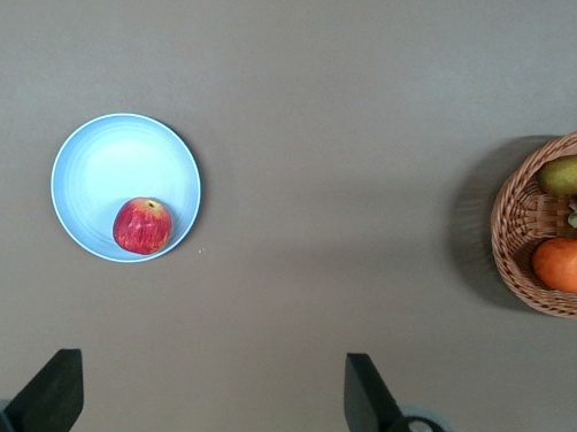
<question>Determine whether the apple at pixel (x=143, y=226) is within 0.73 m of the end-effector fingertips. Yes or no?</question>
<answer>Yes</answer>
